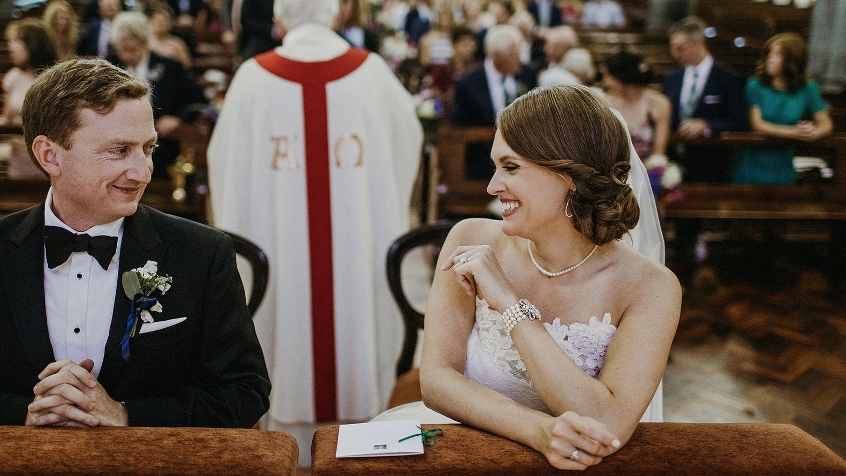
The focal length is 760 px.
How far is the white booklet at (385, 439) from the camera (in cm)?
130.7
